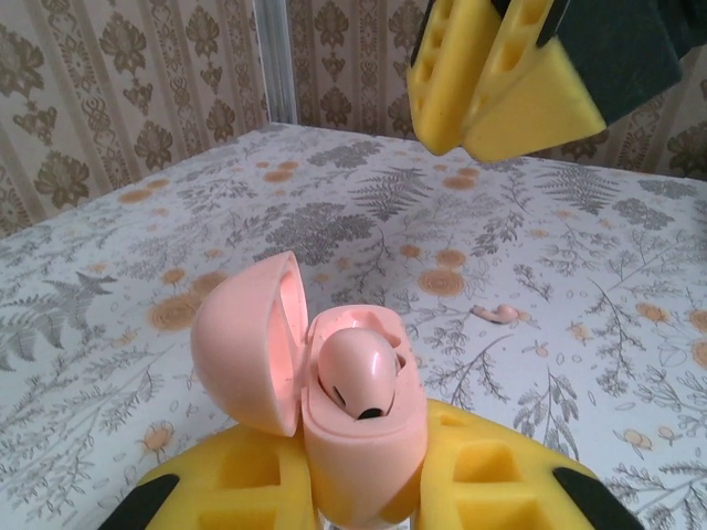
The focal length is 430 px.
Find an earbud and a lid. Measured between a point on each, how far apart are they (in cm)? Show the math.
Earbud: at (357, 363), depth ≈ 6.6 cm
Lid: at (249, 330), depth ≈ 6.1 cm
Difference in the image plane ≈ 1.6 cm
Depth difference = 6.6 − 6.1 = 0.5 cm
Distance = √(difference in the image plane² + depth difference²) = √(1.6² + 0.5²) = 1.7 cm
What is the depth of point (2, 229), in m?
0.492
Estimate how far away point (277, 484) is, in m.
0.068
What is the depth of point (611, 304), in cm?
34.0
